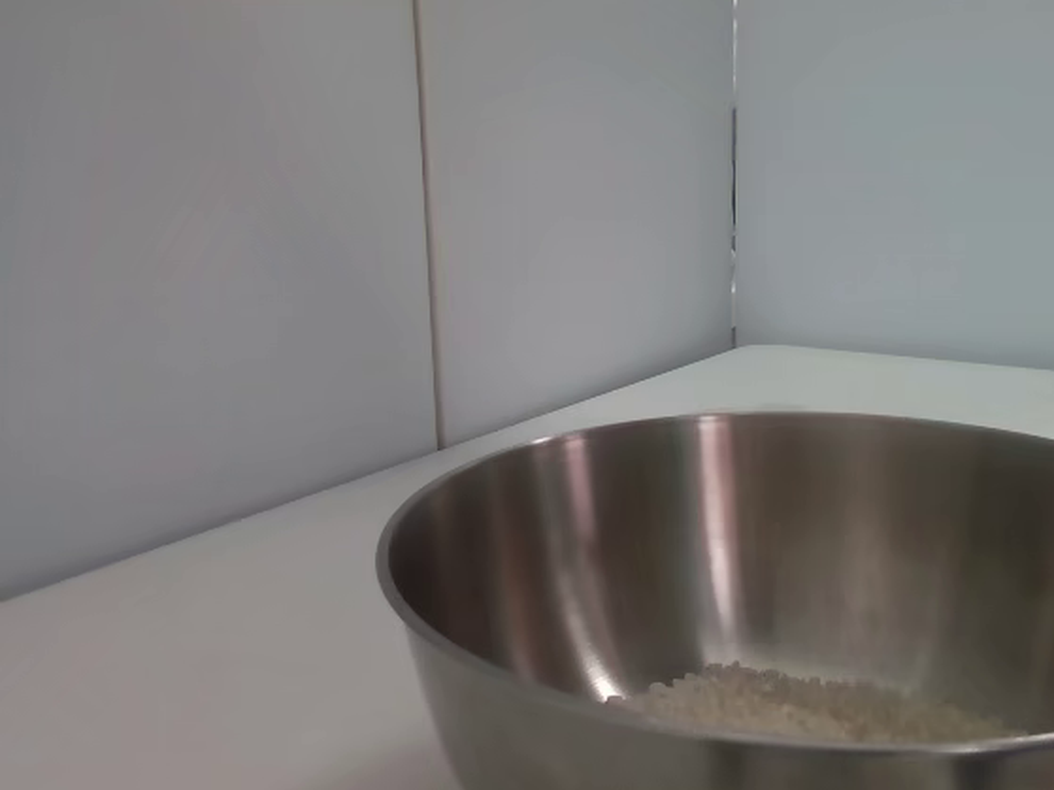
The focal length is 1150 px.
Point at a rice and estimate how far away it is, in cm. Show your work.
Pixel: (792, 700)
Endpoints: (649, 689), (1022, 731)
Span in pixels = sqrt((1022 - 649)^2 + (731 - 689)^2) = 375 px
Physical span ≈ 11.4 cm
Distance = focal length * physical span / span in pixels = 1150 * 11.4 / 375 = 35.0 cm
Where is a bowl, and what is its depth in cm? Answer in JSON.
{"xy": [792, 542], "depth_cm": 39.3}
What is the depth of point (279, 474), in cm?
60.7
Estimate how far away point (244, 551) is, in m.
0.541
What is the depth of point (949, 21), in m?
0.861
